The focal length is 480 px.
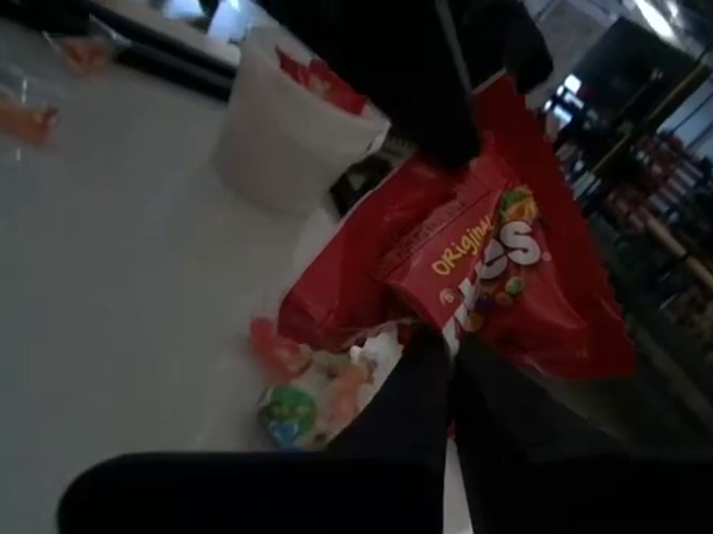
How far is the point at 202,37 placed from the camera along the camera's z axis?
0.639 m

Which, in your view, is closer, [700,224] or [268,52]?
[268,52]

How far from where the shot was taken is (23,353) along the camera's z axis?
0.802ft

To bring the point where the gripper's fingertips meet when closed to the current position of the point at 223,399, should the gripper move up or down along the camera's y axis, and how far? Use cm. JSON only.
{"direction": "down", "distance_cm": 5.7}

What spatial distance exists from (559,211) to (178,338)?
0.822 ft

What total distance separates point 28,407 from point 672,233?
8.375ft

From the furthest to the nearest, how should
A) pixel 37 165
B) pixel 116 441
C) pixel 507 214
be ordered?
pixel 37 165
pixel 116 441
pixel 507 214

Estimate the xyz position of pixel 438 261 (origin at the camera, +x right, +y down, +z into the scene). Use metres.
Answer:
(0.017, -0.001, 0.099)

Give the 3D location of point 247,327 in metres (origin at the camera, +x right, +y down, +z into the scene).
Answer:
(-0.072, 0.041, 0.333)

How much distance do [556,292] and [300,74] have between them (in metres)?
0.378

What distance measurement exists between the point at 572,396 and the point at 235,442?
2257 mm

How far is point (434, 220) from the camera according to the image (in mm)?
103

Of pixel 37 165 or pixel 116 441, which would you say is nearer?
pixel 116 441

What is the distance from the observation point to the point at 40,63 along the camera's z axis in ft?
1.370

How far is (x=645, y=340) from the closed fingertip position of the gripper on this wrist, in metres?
2.615

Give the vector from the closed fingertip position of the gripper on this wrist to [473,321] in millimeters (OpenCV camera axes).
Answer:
(5, -7, 0)

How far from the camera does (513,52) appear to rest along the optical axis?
0.550 ft

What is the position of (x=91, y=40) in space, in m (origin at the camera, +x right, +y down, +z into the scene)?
(-0.233, -0.201, 0.449)

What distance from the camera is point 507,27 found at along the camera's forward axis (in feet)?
0.516

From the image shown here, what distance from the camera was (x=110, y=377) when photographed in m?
0.258

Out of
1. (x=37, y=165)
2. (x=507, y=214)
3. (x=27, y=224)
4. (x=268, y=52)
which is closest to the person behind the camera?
(x=507, y=214)

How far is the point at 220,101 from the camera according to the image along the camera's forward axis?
550 mm

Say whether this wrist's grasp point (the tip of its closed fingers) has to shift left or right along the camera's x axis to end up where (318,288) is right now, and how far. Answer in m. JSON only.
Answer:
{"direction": "left", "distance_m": 0.029}

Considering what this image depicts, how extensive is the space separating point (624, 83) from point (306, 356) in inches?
106.66

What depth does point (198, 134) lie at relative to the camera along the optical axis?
0.476 metres

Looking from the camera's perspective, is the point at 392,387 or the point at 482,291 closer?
the point at 392,387

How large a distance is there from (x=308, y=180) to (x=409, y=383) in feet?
1.256
